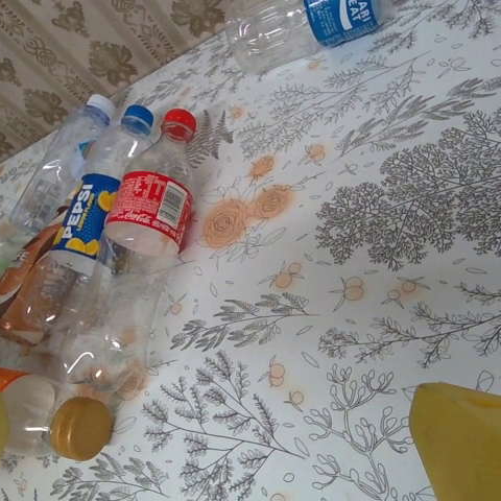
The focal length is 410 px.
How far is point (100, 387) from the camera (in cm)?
29.0
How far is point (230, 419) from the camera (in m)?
0.251
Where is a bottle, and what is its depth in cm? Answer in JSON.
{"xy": [270, 33], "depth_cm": 33.6}
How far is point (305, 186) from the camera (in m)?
0.300
